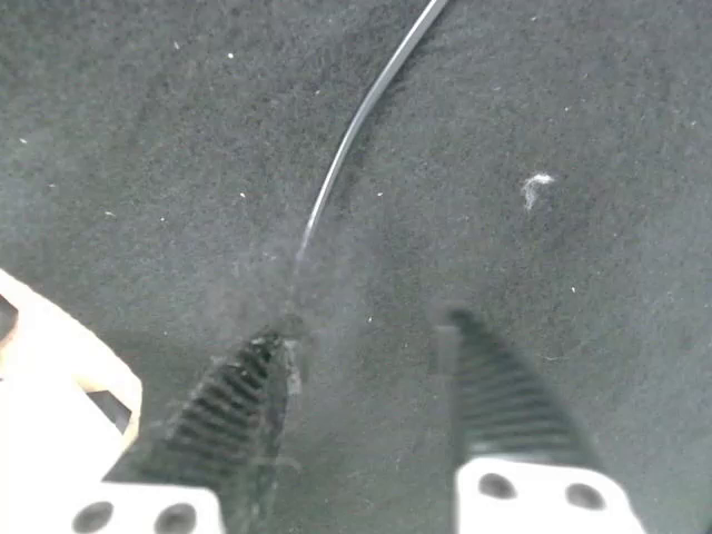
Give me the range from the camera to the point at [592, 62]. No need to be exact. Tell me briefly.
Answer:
About 17 cm.
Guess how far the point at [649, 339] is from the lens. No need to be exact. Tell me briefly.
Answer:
That's 22 cm.
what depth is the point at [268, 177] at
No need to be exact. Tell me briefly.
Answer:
Approximately 16 cm.
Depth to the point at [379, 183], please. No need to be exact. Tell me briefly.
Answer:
The camera is 17 cm from the point at [379, 183].
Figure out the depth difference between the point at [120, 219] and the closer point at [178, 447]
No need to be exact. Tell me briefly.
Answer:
Something like 7 cm.
